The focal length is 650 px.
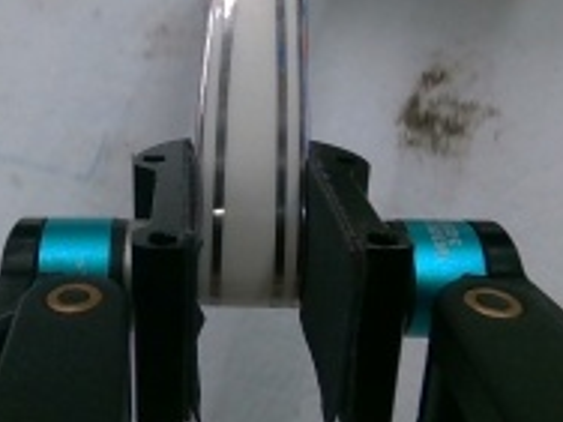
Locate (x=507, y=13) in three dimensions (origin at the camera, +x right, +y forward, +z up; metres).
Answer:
(0.055, 0.168, 0.049)

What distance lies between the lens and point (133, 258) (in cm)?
7.1

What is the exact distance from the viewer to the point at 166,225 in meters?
0.074

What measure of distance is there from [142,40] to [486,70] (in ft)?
0.287

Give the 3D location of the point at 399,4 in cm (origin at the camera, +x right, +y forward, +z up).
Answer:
(3.0, 16.9, 5.3)

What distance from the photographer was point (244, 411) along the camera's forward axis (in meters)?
0.151

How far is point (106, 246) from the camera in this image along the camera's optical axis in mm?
75

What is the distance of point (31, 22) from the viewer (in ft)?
0.563

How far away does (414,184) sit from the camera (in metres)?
0.160

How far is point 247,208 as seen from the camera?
0.284ft

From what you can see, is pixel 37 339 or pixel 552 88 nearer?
pixel 37 339

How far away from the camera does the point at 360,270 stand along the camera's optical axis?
7.2cm

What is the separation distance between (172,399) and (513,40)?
0.426 ft

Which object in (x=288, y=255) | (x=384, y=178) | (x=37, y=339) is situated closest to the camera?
(x=37, y=339)

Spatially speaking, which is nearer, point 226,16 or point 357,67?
point 226,16

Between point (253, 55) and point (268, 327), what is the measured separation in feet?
0.267

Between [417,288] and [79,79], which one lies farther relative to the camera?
[79,79]

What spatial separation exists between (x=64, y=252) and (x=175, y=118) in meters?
0.095

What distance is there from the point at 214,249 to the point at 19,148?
10.1 cm

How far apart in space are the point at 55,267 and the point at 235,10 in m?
0.043

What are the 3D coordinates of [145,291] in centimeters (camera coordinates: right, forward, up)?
(-1.5, 7.1, -0.9)

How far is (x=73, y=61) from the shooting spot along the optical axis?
0.169 meters

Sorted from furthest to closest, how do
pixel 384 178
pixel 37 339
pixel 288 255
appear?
1. pixel 384 178
2. pixel 288 255
3. pixel 37 339
